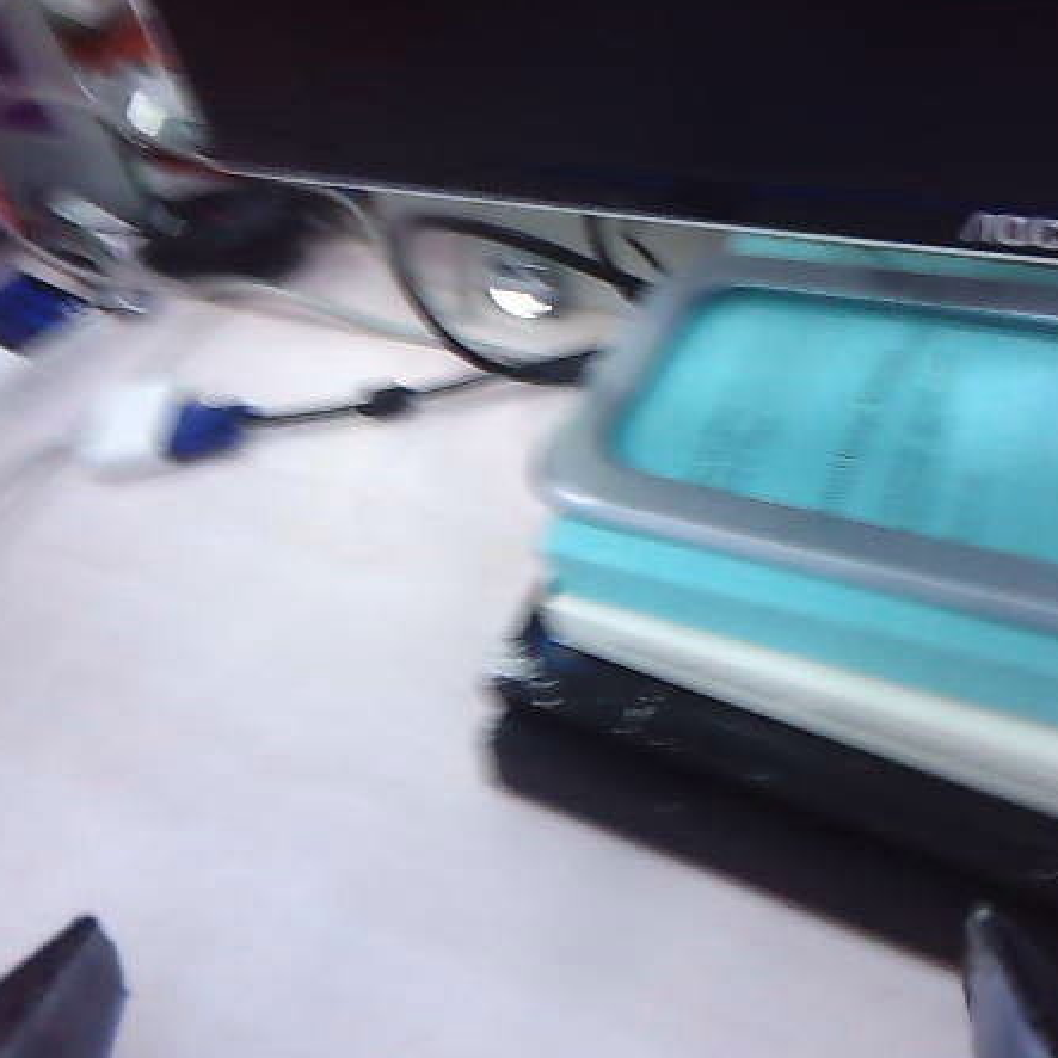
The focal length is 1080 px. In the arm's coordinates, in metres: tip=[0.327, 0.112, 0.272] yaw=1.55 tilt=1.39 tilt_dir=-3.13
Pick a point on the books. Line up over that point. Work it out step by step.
Books: at (992, 557)
Spot straight below the gripper: below the picture
Gap right in the picture ~ 0.083 m
Gap up in the picture ~ 0.173 m
Picture right, in the arm's axes = (cos(yaw), sin(yaw)) = (cos(1.55), sin(1.55)) = (0.021, 1.000)
Picture up, in the arm's axes = (-sin(yaw), cos(yaw)) = (-1.000, 0.021)
Move = gap right * picture right + gap up * picture up = 0.083 * (0.021, 1.000) + 0.173 * (-1.000, 0.021) = (-0.171, 0.087) m
Target = tip + move = (0.327, 0.112) + (-0.171, 0.087) = (0.156, 0.199) m
Length of the move = sqrt((-0.171)**2 + 0.087**2) = 0.192 m
Lined up to begin with (within 0.02 m)? 0.192 >= 0.02, so no
